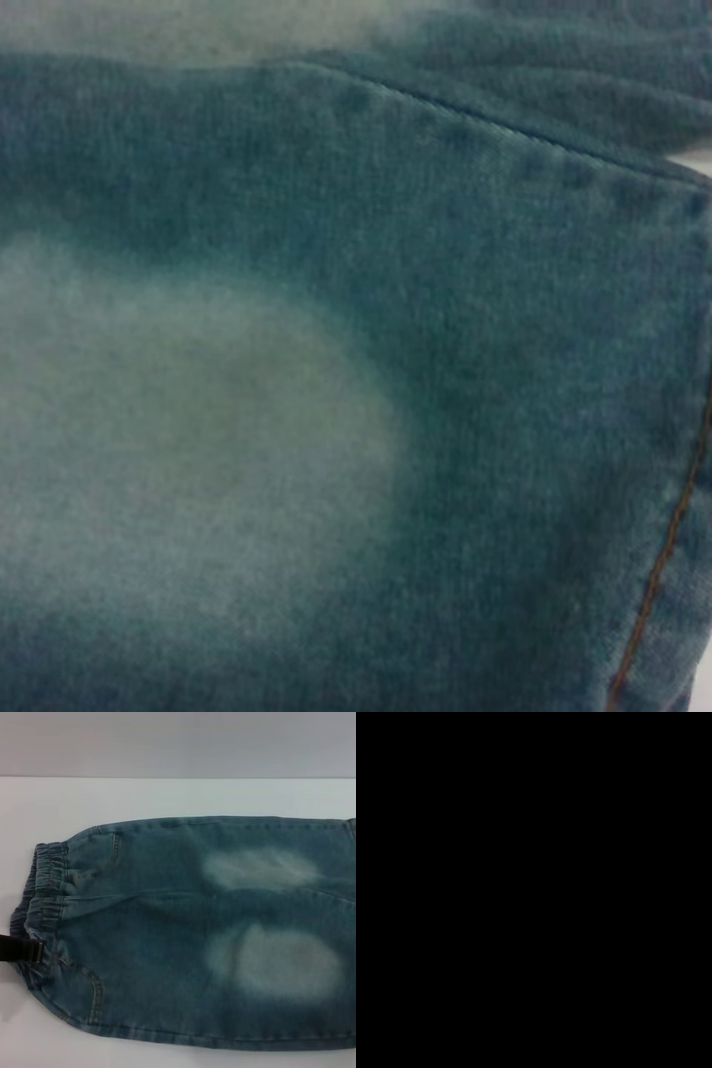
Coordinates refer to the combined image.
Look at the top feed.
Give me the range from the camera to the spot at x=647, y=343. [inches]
It's roughly 8.9 in from the lens.
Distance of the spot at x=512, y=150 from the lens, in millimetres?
It's roughly 238 mm from the lens.
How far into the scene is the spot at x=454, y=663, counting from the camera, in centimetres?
Depth: 20.5 cm.
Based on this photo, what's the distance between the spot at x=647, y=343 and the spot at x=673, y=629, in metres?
That's roughly 0.067 m.
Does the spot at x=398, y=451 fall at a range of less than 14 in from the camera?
Yes
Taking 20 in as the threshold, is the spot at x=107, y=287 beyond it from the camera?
No
